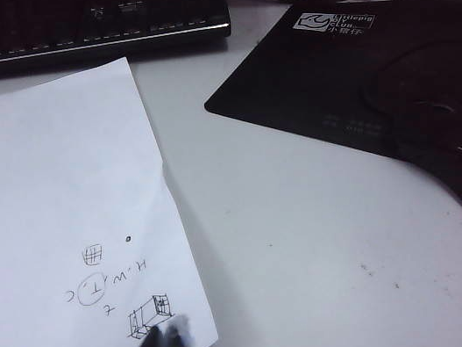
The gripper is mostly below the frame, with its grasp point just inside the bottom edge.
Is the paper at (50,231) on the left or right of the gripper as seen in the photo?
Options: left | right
left
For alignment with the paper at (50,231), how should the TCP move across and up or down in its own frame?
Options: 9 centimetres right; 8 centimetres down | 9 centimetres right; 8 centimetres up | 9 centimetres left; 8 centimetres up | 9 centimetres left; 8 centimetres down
9 centimetres left; 8 centimetres down
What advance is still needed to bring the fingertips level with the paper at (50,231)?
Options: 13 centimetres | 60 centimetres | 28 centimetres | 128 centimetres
13 centimetres
